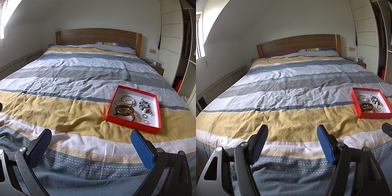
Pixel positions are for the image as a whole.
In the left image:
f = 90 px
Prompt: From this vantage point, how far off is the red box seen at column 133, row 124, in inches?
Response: 11.2 inches.

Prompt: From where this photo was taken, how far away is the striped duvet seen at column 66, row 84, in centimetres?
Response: 50.7 centimetres.

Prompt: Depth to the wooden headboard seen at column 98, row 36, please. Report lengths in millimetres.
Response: 1597 millimetres.

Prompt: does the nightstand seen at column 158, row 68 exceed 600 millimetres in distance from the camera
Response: Yes.

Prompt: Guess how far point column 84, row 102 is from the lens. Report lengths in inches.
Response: 15.3 inches.

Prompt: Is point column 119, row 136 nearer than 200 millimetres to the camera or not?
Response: No.

